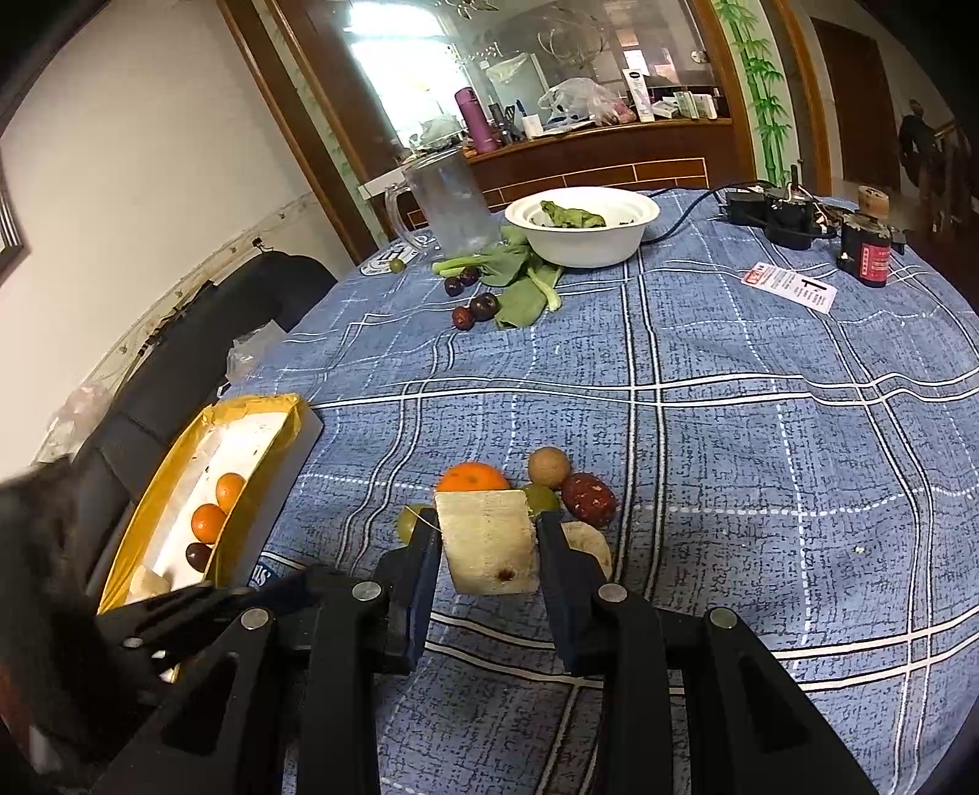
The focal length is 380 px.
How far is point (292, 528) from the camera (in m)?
0.228
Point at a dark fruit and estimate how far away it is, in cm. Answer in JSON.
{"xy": [464, 321], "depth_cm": 32.2}
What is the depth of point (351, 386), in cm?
33.0
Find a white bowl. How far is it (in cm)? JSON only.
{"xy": [627, 211], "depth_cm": 32.5}
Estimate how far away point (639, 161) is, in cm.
75.0
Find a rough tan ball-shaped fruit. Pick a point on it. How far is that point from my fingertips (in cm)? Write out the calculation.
Where the fingertips would meet: pixel (487, 525), depth ≈ 12.9 cm
Rough tan ball-shaped fruit: pixel (549, 468), depth ≈ 17.6 cm
Forward = object depth - fingertip depth = 17.6 - 12.9 = 4.7 cm
Right of the fingertips ≈ 3.0 cm
Down from the fingertips ≈ -1.4 cm
Distance = √(forward² + right² + down²) = √(4.7² + 3.0² + (-1.4)²) = 5.7 cm
